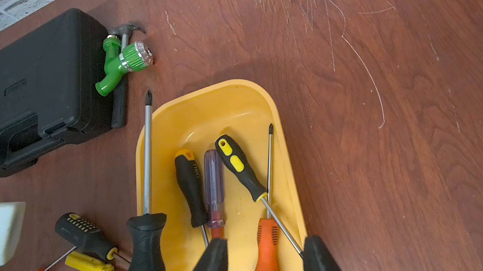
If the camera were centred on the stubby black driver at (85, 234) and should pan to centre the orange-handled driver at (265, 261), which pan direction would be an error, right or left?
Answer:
left
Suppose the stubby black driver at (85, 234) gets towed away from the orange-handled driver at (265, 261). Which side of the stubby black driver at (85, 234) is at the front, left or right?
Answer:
left
